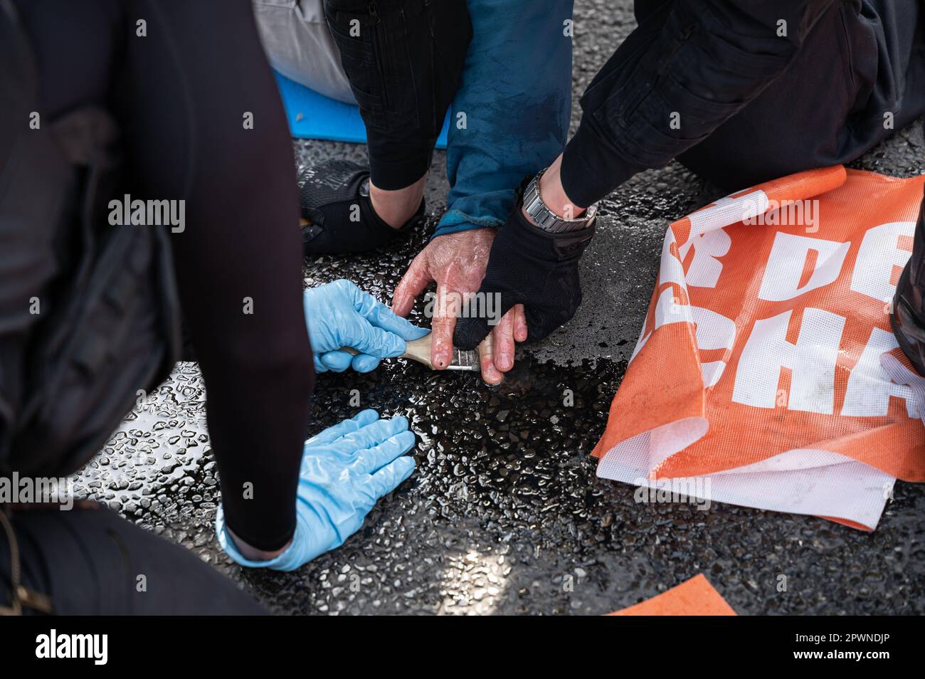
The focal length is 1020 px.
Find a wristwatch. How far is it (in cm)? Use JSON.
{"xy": [549, 216], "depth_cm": 93.9}
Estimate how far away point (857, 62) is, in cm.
99.2
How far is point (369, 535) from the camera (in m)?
0.876
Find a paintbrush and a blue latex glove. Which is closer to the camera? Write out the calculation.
Paintbrush: at (424, 355), depth ≈ 98.3 cm
Blue latex glove: at (338, 486), depth ≈ 86.4 cm
Comparison: 86.4 < 98.3
Closer to the camera: blue latex glove
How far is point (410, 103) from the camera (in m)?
1.000
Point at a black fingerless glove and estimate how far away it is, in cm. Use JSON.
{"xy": [527, 280], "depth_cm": 96.0}
